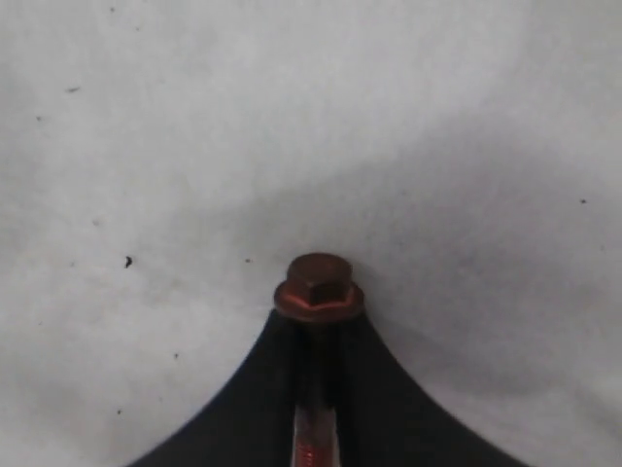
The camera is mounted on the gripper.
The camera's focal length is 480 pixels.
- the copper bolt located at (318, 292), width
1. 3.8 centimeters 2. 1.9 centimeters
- 2
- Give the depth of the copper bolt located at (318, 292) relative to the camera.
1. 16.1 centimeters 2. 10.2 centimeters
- 2
